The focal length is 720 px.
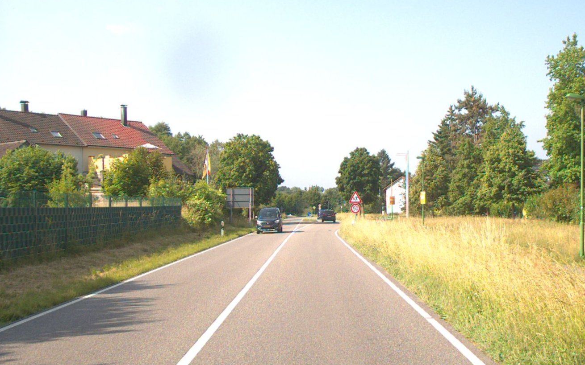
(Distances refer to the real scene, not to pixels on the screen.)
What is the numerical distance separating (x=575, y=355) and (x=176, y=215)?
116 ft

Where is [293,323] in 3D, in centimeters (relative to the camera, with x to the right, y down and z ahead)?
(1, 185, 983)

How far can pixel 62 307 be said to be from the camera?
1251 centimetres

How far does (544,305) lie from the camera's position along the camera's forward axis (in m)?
7.51

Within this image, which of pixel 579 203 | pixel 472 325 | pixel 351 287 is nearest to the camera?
pixel 472 325

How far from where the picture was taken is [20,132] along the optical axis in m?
72.4

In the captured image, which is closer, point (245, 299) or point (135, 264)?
point (245, 299)

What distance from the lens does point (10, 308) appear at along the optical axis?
12.5 metres

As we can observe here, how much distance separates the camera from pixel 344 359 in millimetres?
7592

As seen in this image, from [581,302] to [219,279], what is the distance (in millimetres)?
10708

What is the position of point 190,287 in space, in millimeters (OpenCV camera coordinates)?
(-2122, 2095, 15095)

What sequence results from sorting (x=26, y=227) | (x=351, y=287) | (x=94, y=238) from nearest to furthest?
1. (x=351, y=287)
2. (x=26, y=227)
3. (x=94, y=238)

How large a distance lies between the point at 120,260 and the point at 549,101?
200 feet

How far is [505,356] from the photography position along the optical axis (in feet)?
24.8

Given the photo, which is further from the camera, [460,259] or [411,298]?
[411,298]

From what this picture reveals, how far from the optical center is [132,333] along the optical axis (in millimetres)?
9410

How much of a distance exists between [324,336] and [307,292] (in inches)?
195

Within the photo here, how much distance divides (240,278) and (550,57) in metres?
64.1

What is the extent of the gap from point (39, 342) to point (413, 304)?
6.04 m

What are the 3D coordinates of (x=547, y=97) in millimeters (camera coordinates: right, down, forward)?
(27153, -8655, 76309)

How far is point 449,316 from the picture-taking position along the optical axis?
10334 millimetres

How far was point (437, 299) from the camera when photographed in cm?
1229

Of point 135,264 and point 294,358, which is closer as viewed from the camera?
point 294,358
